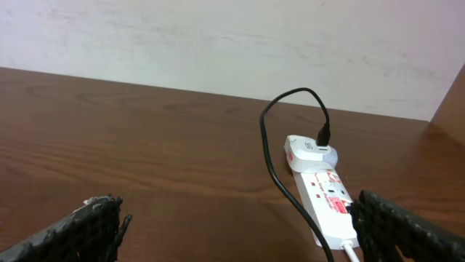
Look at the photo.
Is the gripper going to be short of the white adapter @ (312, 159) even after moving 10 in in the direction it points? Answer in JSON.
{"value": false}
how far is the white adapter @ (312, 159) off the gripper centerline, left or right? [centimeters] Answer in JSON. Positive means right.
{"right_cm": 11.6}
